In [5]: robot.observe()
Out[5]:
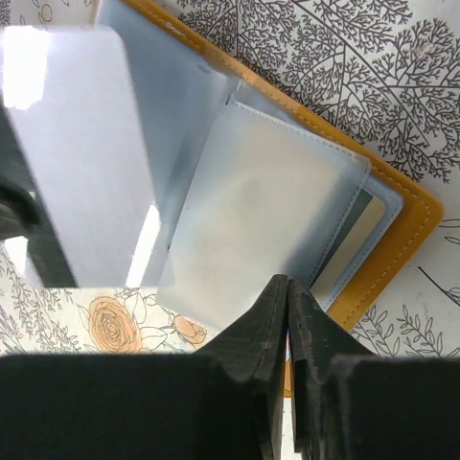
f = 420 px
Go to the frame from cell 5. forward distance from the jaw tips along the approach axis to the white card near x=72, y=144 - 1.3 cm.
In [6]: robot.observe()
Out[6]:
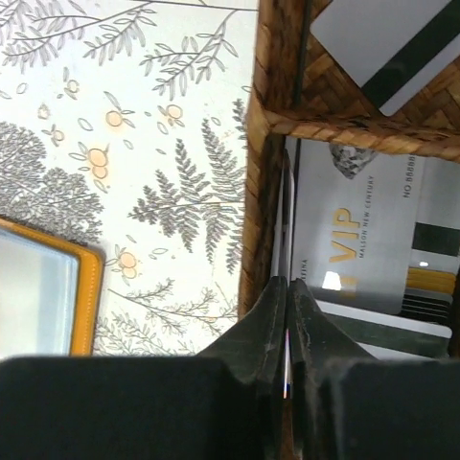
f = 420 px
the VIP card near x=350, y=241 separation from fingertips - 5.3 cm.
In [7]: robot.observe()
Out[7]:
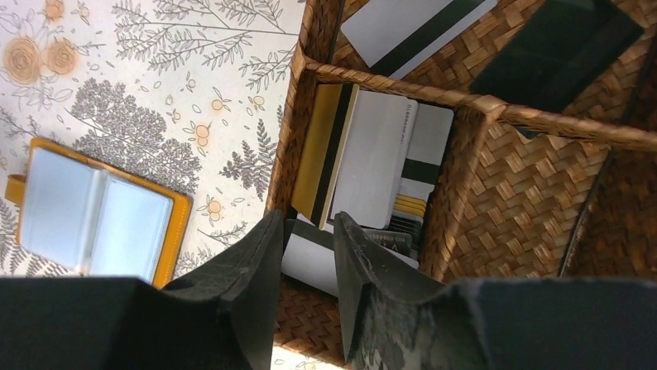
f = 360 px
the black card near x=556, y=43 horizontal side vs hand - Right.
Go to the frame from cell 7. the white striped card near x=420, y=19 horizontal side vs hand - Right.
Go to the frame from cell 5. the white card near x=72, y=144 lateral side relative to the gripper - Left.
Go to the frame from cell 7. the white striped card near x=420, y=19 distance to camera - 23.2 cm.
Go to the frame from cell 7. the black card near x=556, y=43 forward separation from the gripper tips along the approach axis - 12.0 cm.
